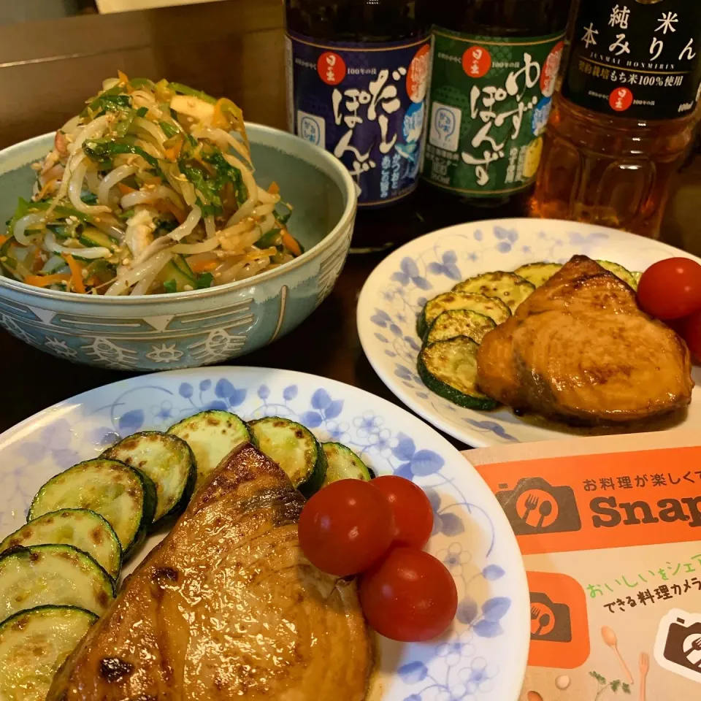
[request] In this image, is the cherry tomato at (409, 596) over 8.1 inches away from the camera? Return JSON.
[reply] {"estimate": true}
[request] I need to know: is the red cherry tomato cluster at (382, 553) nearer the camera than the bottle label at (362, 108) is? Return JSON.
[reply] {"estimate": true}
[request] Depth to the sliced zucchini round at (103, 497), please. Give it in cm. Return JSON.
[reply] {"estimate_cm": 35.0}
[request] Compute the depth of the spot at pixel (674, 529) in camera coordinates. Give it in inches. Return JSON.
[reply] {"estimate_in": 13.8}
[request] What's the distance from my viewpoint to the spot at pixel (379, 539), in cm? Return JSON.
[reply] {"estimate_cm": 31.4}
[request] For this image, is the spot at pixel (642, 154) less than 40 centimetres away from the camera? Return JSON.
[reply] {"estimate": false}
